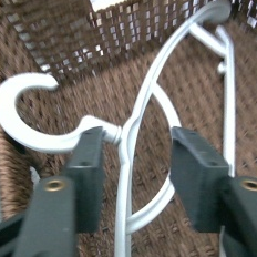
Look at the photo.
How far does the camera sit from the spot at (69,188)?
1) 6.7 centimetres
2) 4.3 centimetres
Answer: 1) 6.7 centimetres
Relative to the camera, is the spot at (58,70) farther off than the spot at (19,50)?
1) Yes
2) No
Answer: 1) Yes
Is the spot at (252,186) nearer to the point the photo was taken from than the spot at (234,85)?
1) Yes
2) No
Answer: 1) Yes
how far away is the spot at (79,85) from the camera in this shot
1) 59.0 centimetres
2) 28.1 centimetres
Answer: 2) 28.1 centimetres
